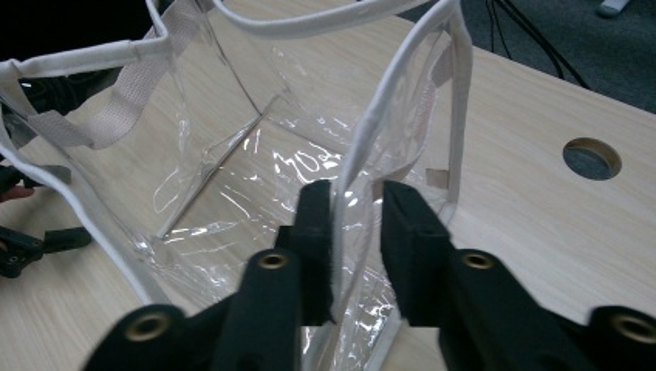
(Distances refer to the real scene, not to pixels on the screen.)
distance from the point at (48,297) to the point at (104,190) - 12.0 centimetres.
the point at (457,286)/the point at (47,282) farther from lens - The point at (47,282).
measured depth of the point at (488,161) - 33.8 centimetres.
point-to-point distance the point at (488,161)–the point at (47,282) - 46.0 centimetres.
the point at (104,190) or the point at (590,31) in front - The point at (104,190).
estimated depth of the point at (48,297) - 32.8 centimetres.
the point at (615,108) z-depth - 34.9 centimetres.
